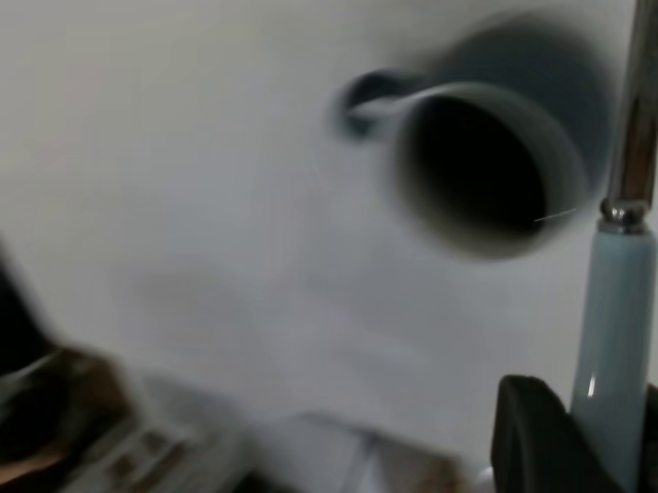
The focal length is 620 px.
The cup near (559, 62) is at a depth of 29.9 centimeters.
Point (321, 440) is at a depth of 60.5 centimeters.
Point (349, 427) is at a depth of 56.6 centimeters.
